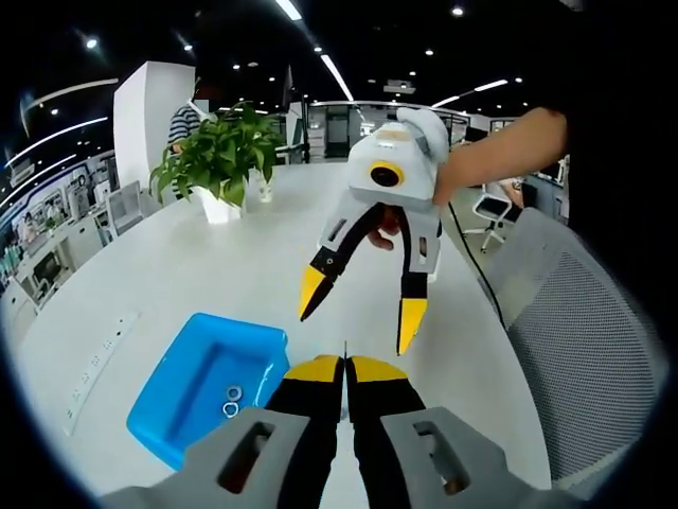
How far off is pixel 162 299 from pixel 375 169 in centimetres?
39.9

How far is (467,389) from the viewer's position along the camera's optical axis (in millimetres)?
179

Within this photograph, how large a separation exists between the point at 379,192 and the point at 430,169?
1.92 inches

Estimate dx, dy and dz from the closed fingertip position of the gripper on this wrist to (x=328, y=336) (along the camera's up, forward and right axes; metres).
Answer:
(-0.040, 0.144, -0.021)

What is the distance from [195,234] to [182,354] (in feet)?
1.510

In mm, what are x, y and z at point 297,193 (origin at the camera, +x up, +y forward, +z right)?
(241, 841, -181)

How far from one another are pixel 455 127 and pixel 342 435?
21.783 ft

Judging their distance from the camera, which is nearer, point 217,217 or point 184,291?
point 184,291

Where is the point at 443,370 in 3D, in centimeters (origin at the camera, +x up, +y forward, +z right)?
(-12.8, 20.6, 11.1)

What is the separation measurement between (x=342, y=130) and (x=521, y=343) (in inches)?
247.72

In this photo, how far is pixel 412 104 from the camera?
16.314 feet

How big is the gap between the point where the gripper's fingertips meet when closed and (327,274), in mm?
95

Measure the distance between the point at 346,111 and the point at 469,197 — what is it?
3920 millimetres

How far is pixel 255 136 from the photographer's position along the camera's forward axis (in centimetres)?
51.0

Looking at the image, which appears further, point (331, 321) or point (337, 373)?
point (331, 321)

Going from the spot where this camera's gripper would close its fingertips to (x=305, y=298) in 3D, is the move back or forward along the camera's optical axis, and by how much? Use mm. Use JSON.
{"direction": "forward", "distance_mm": 81}

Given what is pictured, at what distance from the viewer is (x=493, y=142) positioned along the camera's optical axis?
0.201 meters

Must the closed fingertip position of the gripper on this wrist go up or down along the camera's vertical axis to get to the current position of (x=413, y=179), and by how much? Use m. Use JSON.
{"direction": "up", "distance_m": 0.116}

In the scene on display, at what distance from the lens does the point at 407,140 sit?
0.146 meters

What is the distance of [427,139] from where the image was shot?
0.152 m

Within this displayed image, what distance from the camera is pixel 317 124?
5.376 m

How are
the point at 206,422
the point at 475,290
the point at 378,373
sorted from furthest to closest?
1. the point at 475,290
2. the point at 206,422
3. the point at 378,373

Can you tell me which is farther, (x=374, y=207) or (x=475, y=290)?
(x=475, y=290)

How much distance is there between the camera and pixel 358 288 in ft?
1.113

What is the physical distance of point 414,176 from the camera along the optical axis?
155 mm

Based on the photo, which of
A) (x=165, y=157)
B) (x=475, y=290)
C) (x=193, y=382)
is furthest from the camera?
(x=165, y=157)

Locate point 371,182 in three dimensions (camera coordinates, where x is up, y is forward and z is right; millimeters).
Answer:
(59, 176, 23)
